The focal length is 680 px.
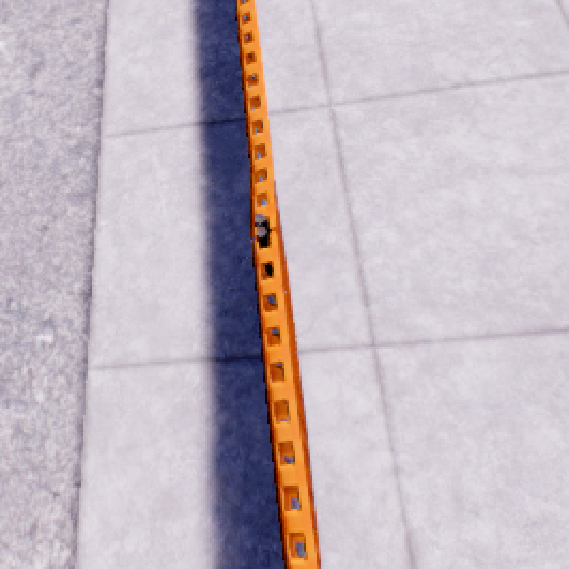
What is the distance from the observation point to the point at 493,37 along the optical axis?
3.60m

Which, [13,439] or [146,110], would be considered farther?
[146,110]

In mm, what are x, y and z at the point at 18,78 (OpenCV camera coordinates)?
(-1686, -1292, 3989)

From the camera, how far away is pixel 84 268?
348cm

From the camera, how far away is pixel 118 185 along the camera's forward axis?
347 centimetres

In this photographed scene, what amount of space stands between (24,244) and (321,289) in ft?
5.25

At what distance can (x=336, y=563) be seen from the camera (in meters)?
2.83

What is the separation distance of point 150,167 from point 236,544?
1.74 meters

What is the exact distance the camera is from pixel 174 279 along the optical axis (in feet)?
10.7

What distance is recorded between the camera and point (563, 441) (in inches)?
115

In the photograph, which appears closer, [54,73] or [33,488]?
[33,488]

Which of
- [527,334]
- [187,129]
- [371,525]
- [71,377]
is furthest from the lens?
[187,129]

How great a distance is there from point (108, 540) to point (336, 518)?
0.89 metres

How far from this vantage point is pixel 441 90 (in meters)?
3.51

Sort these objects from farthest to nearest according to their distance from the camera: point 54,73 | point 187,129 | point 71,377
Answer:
point 54,73 > point 187,129 > point 71,377

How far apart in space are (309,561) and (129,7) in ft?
10.9

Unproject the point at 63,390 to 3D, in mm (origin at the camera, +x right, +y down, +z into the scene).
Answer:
(-1046, 475, 3269)

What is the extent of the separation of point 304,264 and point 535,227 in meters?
1.01

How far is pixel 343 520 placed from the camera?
2873mm

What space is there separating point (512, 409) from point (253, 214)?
1.42 meters

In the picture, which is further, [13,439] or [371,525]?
[13,439]

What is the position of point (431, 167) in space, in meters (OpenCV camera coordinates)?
(0.68, -0.58, 3.36)

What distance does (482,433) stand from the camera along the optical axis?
2.94 meters
